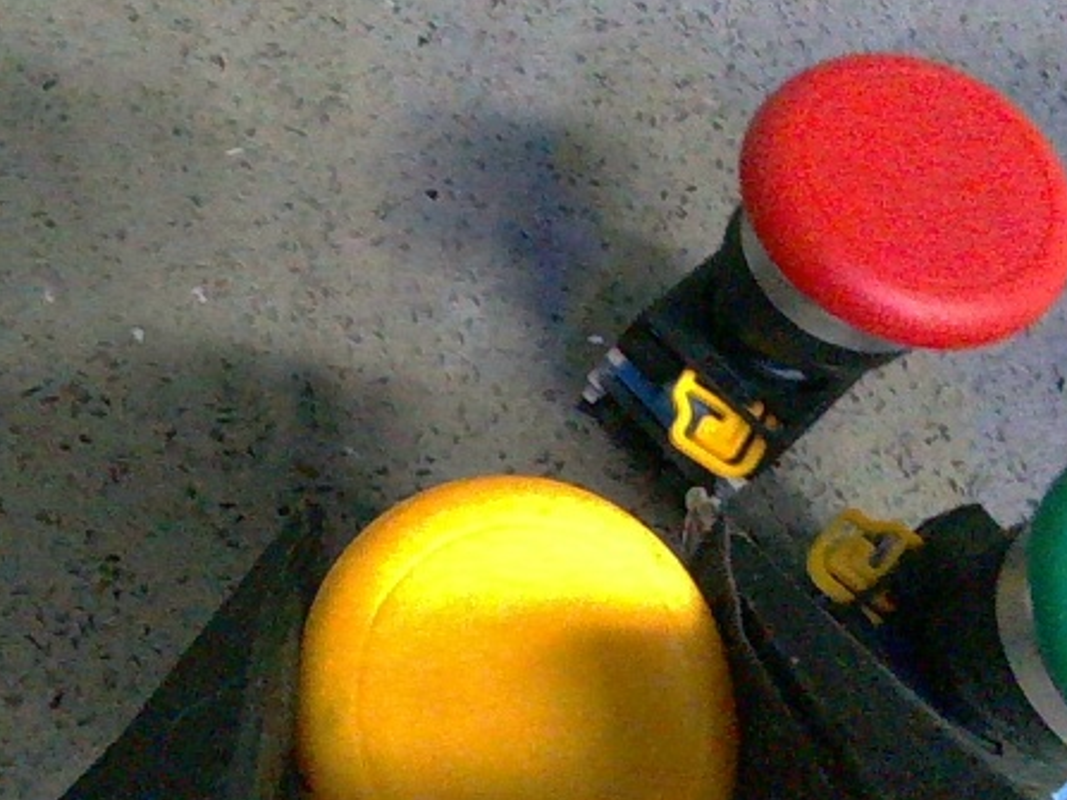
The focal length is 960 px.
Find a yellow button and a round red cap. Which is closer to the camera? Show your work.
Yellow button: at (516, 724), depth ≈ 7.8 cm
Round red cap: at (908, 199), depth ≈ 10.4 cm
Comparison: 7.8 < 10.4
Answer: yellow button
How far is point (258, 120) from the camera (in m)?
0.195
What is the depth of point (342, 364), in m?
0.172
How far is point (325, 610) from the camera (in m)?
0.083
